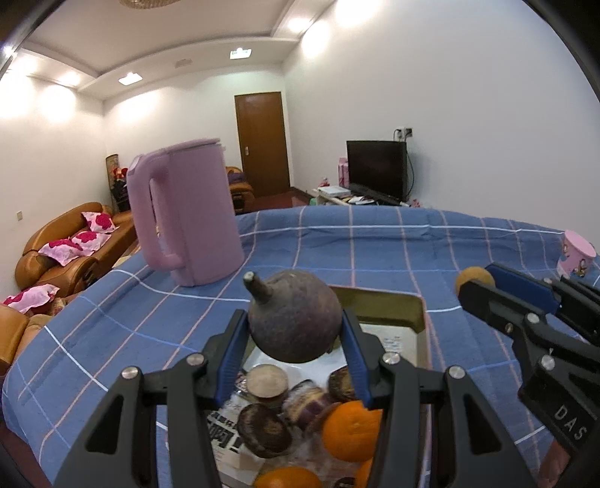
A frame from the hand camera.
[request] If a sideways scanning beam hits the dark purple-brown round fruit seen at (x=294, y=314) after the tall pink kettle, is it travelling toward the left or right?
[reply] Right
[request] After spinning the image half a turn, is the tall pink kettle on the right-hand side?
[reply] Yes
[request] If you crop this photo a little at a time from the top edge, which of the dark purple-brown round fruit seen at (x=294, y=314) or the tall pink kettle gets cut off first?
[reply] The tall pink kettle
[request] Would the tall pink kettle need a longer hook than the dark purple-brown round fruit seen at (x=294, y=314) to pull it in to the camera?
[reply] Yes
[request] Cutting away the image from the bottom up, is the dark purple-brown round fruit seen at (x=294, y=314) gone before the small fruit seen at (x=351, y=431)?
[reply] No
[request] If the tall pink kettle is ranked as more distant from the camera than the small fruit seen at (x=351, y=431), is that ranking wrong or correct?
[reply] Correct
